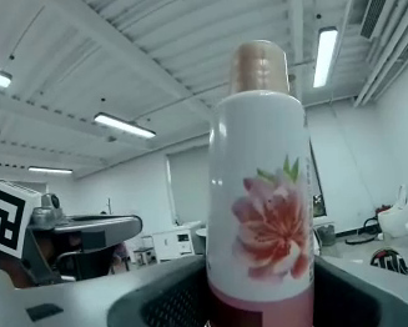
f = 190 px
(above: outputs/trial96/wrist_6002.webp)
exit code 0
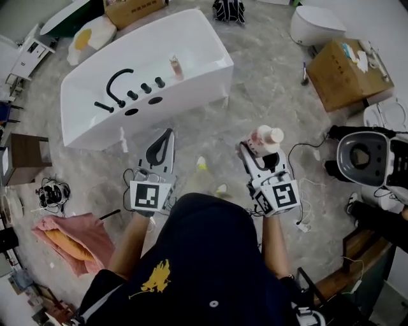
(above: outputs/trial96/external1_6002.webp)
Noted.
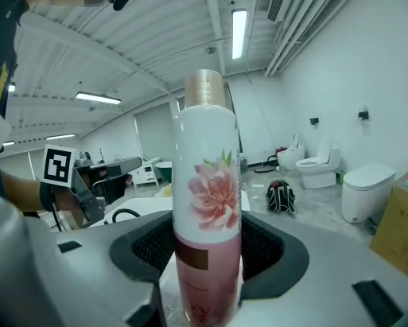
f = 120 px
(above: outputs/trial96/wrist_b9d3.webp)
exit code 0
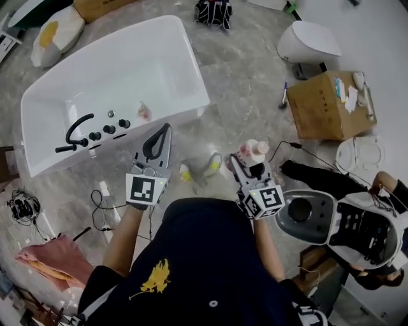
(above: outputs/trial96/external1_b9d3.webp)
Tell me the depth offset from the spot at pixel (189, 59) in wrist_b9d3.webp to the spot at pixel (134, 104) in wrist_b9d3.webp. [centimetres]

The spot at pixel (134, 104) in wrist_b9d3.webp is 129 centimetres farther back.

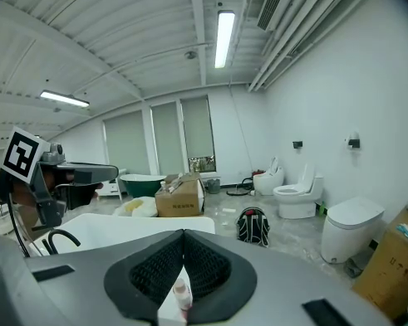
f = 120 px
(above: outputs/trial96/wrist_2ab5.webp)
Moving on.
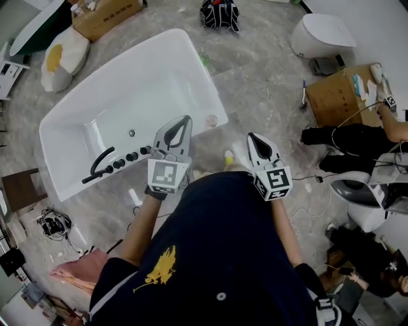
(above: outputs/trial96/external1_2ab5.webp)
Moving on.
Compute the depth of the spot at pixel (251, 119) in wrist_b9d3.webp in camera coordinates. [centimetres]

About 295 centimetres from the camera.

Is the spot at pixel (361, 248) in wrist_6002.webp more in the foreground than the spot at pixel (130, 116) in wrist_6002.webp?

Yes

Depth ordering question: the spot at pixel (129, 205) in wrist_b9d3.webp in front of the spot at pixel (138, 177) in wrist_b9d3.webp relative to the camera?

Yes

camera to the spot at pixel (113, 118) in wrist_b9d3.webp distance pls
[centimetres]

360 centimetres, roughly.

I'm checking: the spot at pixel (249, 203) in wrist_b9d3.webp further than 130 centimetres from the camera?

Yes

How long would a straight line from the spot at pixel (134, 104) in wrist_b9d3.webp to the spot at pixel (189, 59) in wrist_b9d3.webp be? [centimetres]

Looks like 230 centimetres.

